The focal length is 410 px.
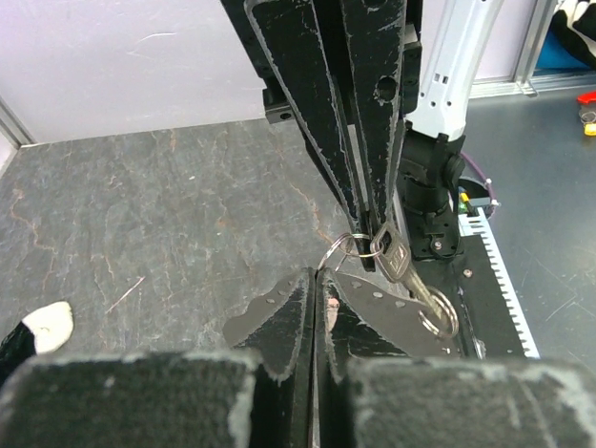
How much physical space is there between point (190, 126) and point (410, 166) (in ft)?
1.578

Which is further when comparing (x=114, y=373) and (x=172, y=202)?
(x=172, y=202)

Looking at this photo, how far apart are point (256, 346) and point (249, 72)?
0.766 meters

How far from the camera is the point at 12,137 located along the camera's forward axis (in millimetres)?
858

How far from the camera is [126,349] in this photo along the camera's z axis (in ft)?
1.757

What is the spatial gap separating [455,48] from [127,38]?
0.567 m

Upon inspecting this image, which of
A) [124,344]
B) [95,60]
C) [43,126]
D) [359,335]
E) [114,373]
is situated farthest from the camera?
[43,126]

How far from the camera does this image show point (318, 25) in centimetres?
13.4

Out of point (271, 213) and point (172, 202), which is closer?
point (271, 213)

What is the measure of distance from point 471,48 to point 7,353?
2.119 ft

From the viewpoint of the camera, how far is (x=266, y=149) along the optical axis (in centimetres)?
74.7

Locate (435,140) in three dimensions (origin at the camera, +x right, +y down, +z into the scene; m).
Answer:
(0.165, -0.100, 0.486)

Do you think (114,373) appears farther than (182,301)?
No

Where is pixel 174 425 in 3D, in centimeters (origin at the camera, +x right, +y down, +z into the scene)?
(-0.9, 1.5, 3.1)

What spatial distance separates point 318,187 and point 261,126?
20.5 centimetres

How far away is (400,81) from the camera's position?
156mm

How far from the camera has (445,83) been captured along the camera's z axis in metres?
0.458

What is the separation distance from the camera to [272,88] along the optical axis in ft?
0.643

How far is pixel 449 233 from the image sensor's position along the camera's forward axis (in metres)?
0.565

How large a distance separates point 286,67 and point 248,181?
1.852ft

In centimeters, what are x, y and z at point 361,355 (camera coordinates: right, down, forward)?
(1.2, 2.4, 7.5)

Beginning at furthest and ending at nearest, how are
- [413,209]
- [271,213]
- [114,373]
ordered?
[271,213] > [413,209] > [114,373]

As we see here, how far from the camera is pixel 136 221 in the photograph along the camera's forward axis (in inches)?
26.66
